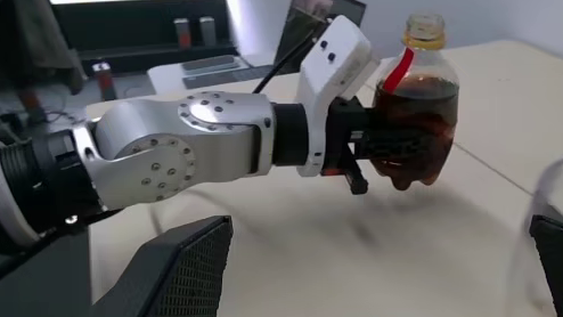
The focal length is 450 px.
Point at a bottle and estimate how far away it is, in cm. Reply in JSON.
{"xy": [431, 107], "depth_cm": 35.2}
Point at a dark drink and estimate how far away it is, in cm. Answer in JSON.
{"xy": [401, 110], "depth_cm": 35.3}
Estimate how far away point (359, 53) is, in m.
0.30
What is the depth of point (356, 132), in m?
0.36
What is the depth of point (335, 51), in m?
0.32
